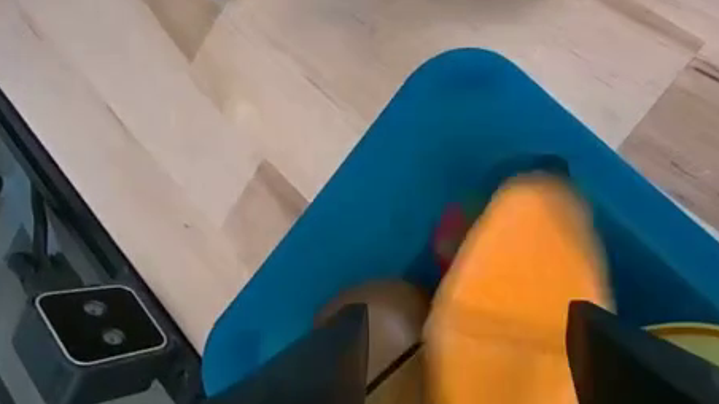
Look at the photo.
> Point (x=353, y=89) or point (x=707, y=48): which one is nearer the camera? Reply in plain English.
Point (x=707, y=48) is closest.
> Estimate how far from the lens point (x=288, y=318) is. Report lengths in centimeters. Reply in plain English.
I'd estimate 16 cm.
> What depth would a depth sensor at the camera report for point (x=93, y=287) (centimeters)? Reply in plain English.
26 cm or so.
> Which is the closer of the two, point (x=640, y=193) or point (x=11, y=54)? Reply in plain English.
Closer: point (x=640, y=193)
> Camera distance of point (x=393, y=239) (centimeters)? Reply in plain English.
16 cm.
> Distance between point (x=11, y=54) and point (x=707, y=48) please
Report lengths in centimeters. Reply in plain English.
39 cm or so.
